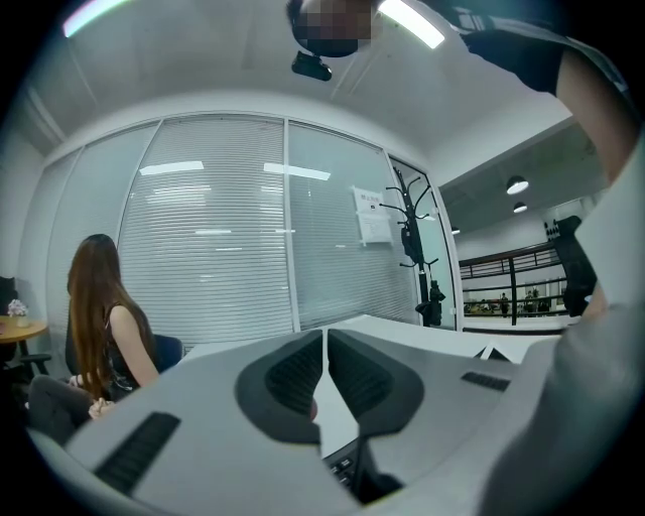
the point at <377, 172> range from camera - 114 centimetres.
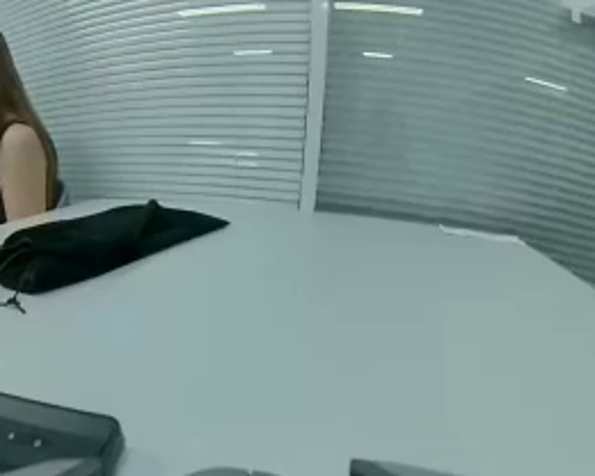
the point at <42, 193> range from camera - 61 centimetres.
